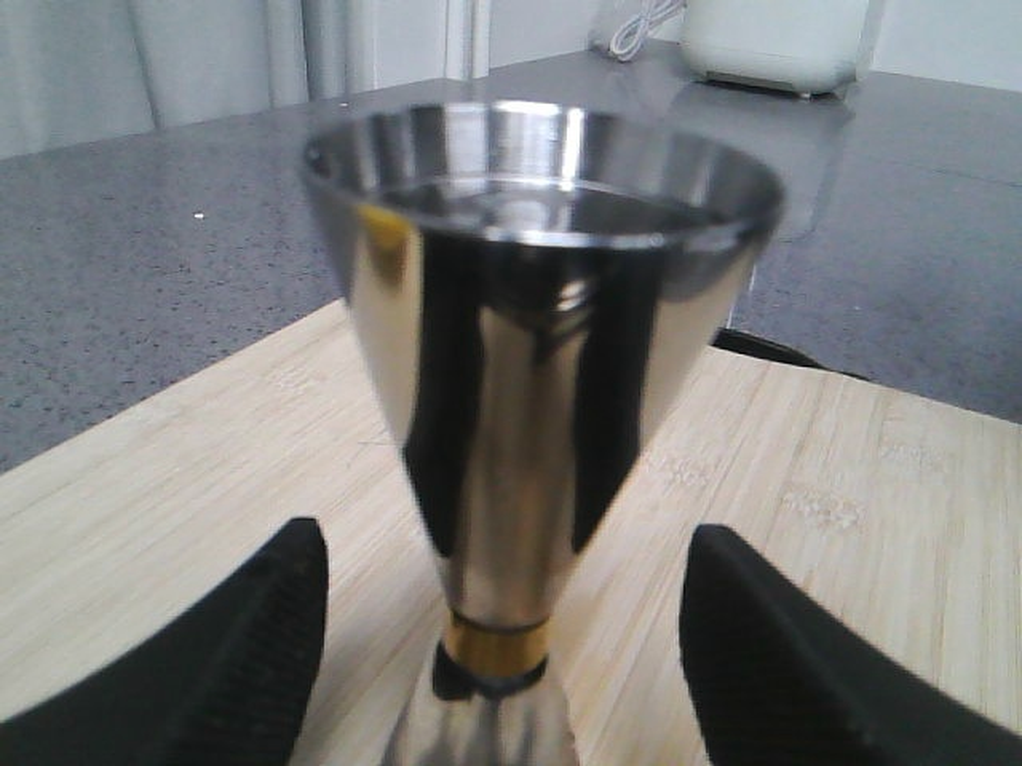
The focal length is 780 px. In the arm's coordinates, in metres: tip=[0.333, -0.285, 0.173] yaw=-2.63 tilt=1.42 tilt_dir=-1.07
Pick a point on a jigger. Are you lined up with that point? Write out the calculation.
Jigger: at (535, 353)
Spot straight below the gripper: (509, 574)
Gap right in the picture ~ -0.001 m
Gap up in the picture ~ -0.026 m, after correcting for the viewing angle (in raw pixels, the point is above the landing spot)
Picture right, in the arm's axes = (cos(yaw), sin(yaw)) = (cos(-2.63), sin(-2.63)) = (-0.872, -0.490)
Picture up, in the arm's axes = (-sin(yaw), cos(yaw)) = (0.490, -0.872)
Move = gap right * picture right + gap up * picture up = -0.001 * (-0.872, -0.490) + (-0.026) * (0.490, -0.872) = (-0.012, 0.023) m
New position = tip + move = (0.333, -0.285) + (-0.012, 0.023) = (0.321, -0.262) m
Length of the move = sqrt((-0.012)**2 + 0.023**2) = 0.026 m
Lined up (within 0.02 m)? 0.026 >= 0.02, so no
